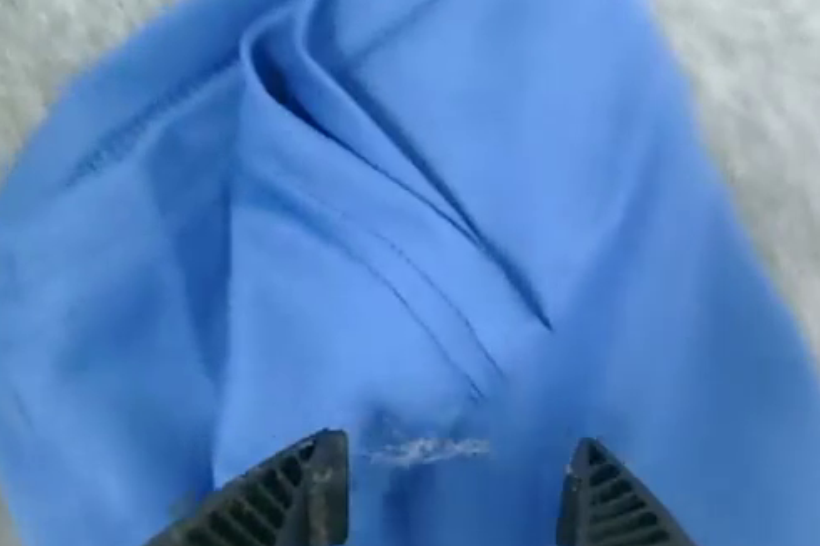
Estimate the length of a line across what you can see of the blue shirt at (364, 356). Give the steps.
True span: about 16.9 cm
Edge pixels: (12, 517), (725, 193)
Span in the image = sqrt((725 - 12)^2 + (517 - 193)^2) = 783 px
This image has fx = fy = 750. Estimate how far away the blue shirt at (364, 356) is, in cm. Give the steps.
Depth = focal length * true span / span in the image = 750 * 16.9 / 783 = 16.2 cm
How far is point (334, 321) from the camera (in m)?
0.151
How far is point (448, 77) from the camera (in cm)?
15.6
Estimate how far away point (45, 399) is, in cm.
15.3
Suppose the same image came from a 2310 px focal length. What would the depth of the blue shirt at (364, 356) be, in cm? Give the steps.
Depth = focal length * true span / span in the image = 2310 * 16.9 / 783 = 49.9 cm
